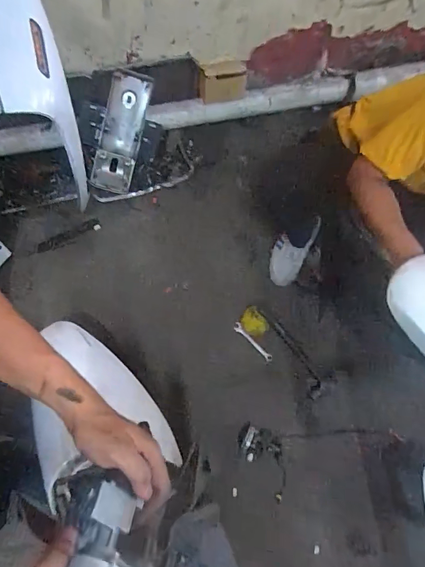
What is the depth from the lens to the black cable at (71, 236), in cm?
146.8
